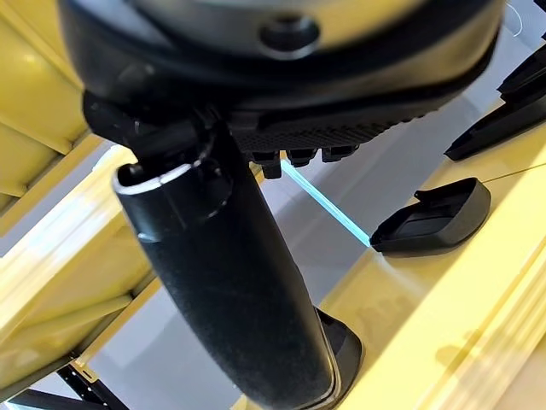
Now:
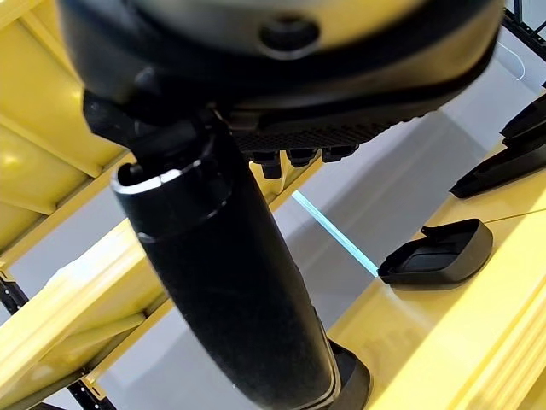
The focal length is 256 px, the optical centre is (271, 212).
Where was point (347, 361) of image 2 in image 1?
[338, 332]
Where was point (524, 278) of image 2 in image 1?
[524, 236]
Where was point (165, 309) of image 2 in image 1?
[153, 288]
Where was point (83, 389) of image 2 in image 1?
[73, 373]
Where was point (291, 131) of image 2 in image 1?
on the gripper
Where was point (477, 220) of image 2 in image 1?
[474, 179]
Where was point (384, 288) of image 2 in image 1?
[376, 257]
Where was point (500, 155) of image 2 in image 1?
[498, 111]
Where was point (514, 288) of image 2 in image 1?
[514, 248]
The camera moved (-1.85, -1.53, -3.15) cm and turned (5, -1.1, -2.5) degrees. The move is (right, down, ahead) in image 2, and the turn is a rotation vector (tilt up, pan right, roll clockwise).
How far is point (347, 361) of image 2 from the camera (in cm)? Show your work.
In image 1: (338, 332)
Lens distortion: small
With the camera's turn undone = (338, 332) rotated by (-5, 1.1, 2.5) degrees = (341, 364)
Shift in x = 341 - 347 = -6 px, too small to triangulate
Estimated depth ≈ 38.4 cm
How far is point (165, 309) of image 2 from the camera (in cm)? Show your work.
In image 1: (153, 288)
Lens distortion: small
With the camera's turn undone = (153, 288) rotated by (-5, 1.1, 2.5) degrees = (152, 307)
Shift in x = 152 - 165 = -13 px
Pixels from centre = 152 - 271 = -119 px
Depth = (focal length * move right - pixels from centre * move ahead) / shift = (256 * (-1.85) - (-119) * (-3.15)) / (-13) = (-473.6 - 374.85) / (-13) = -848.45 / (-13) = 65.3 cm
